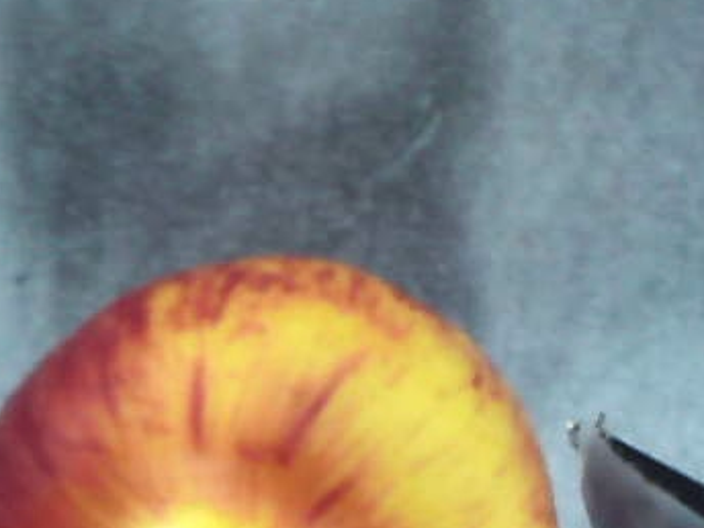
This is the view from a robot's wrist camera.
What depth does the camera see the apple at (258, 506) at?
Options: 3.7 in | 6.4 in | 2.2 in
3.7 in
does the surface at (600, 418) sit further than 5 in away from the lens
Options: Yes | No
Yes
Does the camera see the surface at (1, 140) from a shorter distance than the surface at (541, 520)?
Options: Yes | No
No
